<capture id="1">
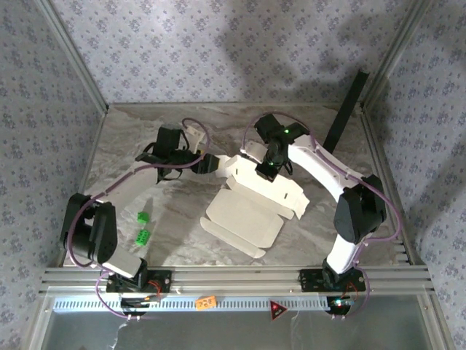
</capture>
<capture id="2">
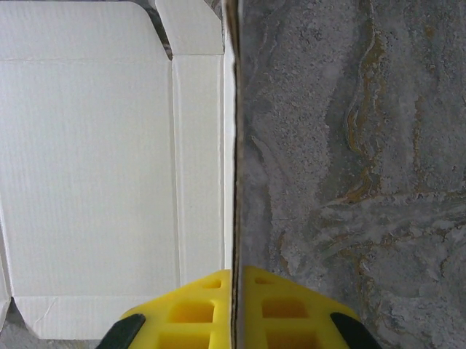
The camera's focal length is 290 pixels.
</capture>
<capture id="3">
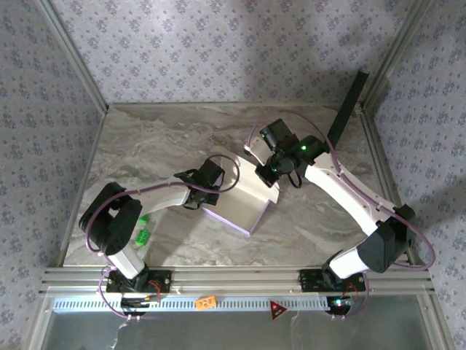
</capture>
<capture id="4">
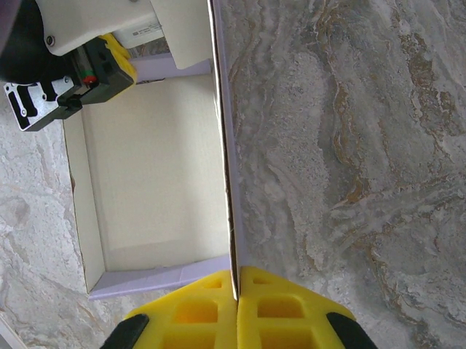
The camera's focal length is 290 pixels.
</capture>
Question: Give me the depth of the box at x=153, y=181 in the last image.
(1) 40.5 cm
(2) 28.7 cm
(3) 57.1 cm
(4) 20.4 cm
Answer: 2

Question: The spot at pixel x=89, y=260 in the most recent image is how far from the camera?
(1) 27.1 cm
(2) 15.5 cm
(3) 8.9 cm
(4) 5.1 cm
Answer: 1

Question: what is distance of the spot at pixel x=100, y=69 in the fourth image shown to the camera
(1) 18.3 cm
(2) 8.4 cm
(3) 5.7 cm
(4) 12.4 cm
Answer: 1

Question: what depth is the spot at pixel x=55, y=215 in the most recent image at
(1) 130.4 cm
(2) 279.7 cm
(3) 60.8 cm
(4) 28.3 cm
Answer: 4

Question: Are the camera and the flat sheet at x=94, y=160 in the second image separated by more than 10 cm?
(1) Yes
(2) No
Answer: 1

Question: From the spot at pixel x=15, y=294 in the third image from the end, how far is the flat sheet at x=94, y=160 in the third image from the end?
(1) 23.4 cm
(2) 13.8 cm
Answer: 2

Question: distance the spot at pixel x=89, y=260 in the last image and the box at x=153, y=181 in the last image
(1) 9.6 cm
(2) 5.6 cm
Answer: 1

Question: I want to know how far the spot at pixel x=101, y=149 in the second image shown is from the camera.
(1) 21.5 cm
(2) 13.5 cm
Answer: 1

